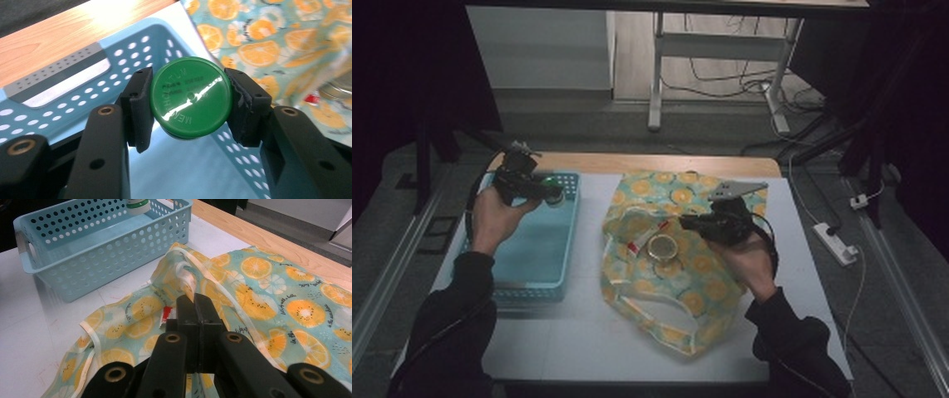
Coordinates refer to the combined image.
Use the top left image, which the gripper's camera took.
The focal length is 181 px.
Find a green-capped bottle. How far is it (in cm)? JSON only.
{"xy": [191, 97], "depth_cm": 8.6}
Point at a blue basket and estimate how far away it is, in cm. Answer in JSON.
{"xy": [124, 53], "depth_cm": 17.8}
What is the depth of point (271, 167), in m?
0.070
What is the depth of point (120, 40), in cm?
16.2
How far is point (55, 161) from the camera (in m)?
0.065
